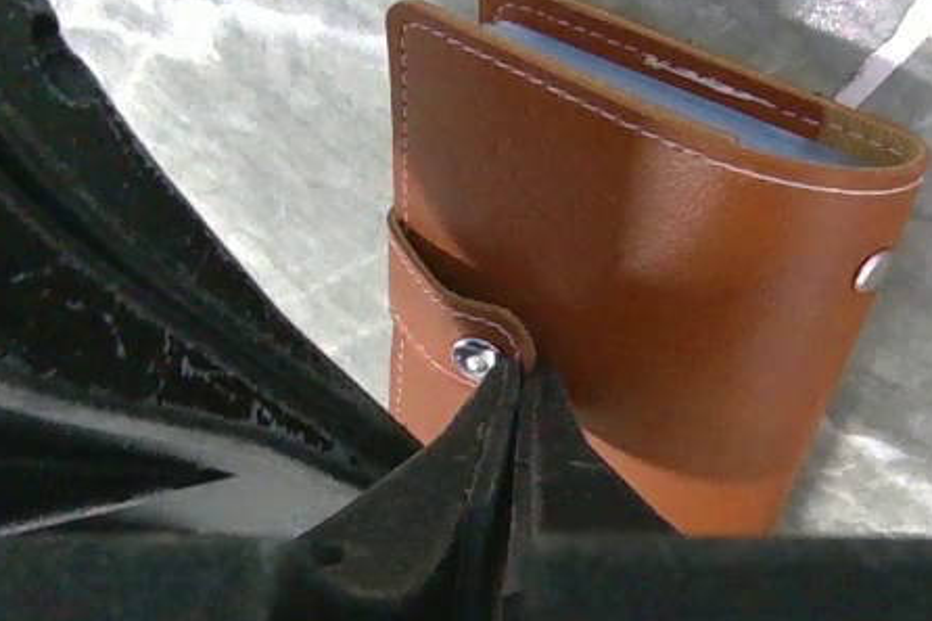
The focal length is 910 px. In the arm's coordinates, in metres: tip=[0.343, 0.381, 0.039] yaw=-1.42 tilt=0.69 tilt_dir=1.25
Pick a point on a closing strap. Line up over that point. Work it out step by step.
Closing strap: pixel (433, 318)
Where the gripper would land: (605, 310)
Offset right in the picture ≈ -0.017 m
Offset up in the picture ≈ 0.007 m
Picture right, in the arm's axes = (cos(yaw), sin(yaw)) = (cos(-1.42), sin(-1.42)) = (0.150, -0.989)
Picture up, in the arm's axes = (-sin(yaw), cos(yaw)) = (0.989, 0.150)
Move = offset right * picture right + offset up * picture up = -0.017 * (0.150, -0.989) + 0.007 * (0.989, 0.150) = (0.004, 0.018) m
Goal = tip + move = (0.343, 0.381) + (0.004, 0.018) = (0.347, 0.399) m
Length of the move = sqrt(0.004^2 + 0.018^2) = 0.018 m
Lined up before the move (within 0.02 m)? 0.018 < 0.02, so yes
